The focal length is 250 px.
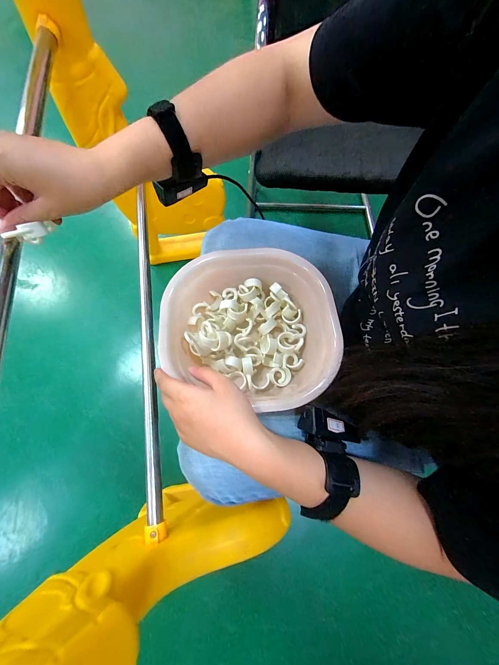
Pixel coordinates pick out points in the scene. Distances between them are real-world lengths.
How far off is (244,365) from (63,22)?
2.212ft

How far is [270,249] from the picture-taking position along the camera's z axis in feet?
1.255

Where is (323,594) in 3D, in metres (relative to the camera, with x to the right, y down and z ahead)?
(0.102, 0.363, 0.345)

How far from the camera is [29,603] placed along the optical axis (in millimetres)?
269

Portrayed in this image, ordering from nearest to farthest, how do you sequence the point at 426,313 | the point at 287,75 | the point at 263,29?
the point at 426,313 < the point at 287,75 < the point at 263,29

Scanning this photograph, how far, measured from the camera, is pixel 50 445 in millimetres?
800

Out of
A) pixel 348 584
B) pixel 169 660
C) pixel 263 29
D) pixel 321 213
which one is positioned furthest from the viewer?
pixel 321 213

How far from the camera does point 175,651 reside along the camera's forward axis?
291 mm

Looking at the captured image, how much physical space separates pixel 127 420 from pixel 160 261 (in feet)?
1.974

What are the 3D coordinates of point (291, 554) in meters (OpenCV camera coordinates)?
(0.071, 0.372, 0.417)

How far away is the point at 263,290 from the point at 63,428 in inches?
32.86

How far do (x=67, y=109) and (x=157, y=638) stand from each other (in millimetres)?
928

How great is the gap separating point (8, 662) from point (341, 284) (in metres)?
0.541

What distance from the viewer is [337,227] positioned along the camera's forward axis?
1084 mm

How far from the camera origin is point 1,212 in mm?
249

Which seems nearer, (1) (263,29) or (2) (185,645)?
(2) (185,645)

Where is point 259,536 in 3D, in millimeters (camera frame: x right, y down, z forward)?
(17, 345, 421)

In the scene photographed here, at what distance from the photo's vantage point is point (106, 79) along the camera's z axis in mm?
491

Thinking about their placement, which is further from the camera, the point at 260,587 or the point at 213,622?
the point at 260,587

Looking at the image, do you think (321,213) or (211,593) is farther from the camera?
(321,213)

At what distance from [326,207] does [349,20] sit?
3.062 ft

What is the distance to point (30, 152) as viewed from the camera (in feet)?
0.752

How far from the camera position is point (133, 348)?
2.921 feet
